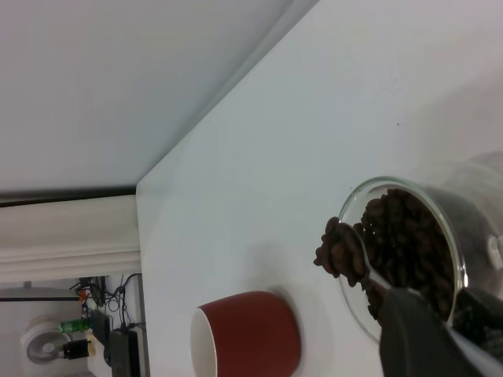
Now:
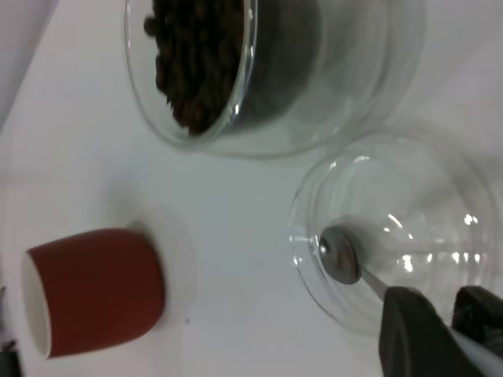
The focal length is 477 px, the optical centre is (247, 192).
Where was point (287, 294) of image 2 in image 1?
out of view
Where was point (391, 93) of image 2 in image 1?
out of view
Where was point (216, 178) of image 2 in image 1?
hidden
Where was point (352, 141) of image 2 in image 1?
out of view
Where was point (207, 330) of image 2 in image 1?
out of view
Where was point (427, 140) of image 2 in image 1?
out of view
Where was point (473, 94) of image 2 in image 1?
out of view
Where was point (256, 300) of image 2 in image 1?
out of view
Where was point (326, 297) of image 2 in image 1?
out of view
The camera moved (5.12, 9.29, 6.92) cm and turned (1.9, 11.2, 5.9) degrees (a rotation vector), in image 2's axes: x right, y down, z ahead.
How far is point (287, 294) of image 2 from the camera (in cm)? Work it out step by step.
In image 1: out of view, so can't triangulate
Estimated depth ≈ 25.6 cm
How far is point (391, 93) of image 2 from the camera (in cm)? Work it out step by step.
In image 1: out of view, so can't triangulate
Estimated depth ≈ 19.1 cm
